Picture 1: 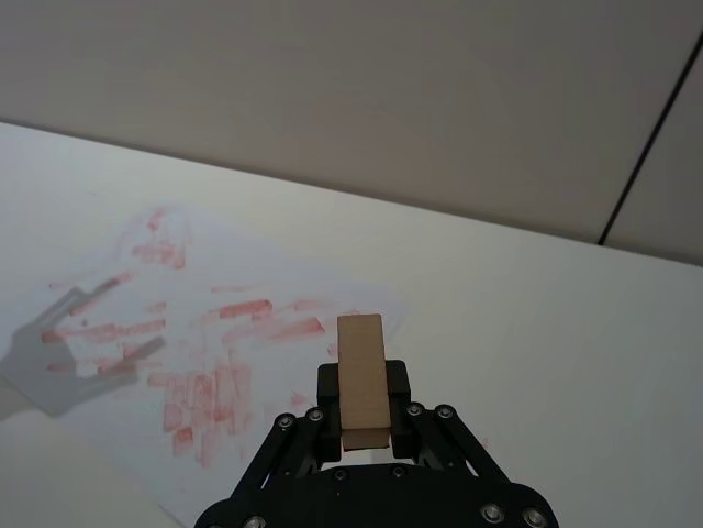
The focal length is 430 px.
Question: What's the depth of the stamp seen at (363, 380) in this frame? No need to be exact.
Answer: about 157 millimeters

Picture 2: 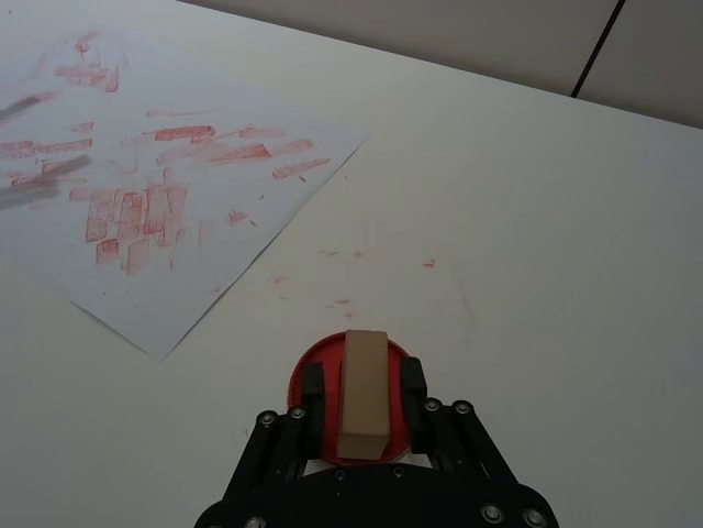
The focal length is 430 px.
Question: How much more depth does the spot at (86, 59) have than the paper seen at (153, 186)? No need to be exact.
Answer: about 69 millimeters

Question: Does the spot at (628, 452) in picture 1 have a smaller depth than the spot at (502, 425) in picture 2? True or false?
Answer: false

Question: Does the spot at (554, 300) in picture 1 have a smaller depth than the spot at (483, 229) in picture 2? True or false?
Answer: false

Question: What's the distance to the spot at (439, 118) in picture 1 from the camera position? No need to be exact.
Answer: about 401 millimeters

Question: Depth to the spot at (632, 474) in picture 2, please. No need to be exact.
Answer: about 210 millimeters

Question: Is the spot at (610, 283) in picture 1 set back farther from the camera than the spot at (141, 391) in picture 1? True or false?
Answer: true

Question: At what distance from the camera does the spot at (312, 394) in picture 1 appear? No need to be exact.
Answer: about 310 millimeters

